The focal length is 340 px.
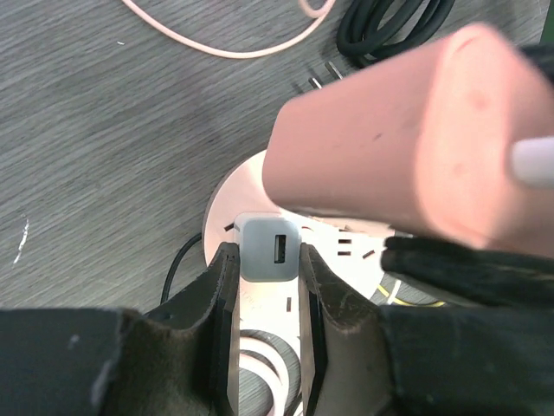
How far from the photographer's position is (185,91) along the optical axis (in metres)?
0.18

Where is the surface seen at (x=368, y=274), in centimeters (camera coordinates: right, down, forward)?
(4.9, 3.5, 18.4)

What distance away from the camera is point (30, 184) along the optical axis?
0.17 meters

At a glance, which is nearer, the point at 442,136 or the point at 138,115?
the point at 442,136

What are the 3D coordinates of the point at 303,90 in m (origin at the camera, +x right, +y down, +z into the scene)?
(0.015, -0.068, 0.194)

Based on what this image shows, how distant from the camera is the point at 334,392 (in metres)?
0.07

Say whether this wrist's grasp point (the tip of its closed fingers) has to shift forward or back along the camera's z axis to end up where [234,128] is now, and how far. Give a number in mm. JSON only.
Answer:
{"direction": "forward", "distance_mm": 39}

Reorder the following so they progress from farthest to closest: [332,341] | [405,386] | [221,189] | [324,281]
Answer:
[221,189], [324,281], [332,341], [405,386]

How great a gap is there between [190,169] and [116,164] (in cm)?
3.7

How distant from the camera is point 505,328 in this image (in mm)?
33

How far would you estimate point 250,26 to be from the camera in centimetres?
18.0

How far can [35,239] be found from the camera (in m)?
0.17

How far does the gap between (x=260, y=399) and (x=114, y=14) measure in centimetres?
23.7

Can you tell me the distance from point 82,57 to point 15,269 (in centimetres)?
11.2

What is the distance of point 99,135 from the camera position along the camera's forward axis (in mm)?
171

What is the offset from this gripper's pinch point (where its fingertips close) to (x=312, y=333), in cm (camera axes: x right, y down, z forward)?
(1.2, 1.2, -6.7)

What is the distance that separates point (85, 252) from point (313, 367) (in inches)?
5.91

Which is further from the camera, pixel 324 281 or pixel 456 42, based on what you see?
pixel 324 281

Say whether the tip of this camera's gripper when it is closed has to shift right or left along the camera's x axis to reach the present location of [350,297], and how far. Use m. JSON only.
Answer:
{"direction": "right", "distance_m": 0.022}

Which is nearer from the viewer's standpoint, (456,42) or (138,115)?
(456,42)

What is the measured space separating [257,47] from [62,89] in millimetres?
100

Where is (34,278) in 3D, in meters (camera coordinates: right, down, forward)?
(-0.127, 0.036, 0.175)

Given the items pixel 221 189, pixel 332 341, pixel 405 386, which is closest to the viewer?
pixel 405 386

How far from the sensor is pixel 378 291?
0.23 meters

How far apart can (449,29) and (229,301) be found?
21.8cm

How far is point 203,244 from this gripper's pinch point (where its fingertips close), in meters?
0.04

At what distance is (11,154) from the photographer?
16.3 cm
